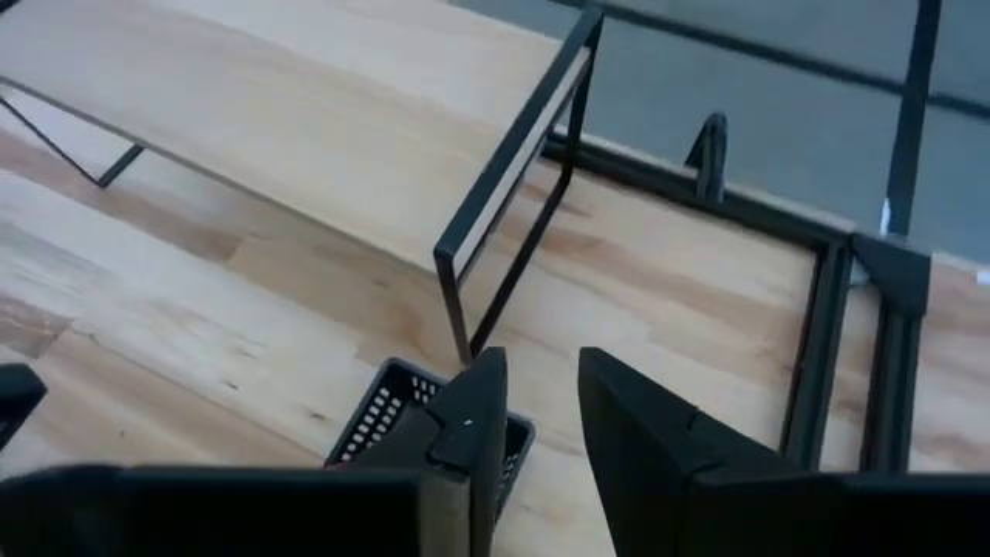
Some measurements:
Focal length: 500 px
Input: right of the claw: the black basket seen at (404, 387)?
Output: no
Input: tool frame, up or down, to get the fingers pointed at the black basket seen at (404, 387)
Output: down
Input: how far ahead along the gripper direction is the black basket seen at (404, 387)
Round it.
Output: about 0.22 m
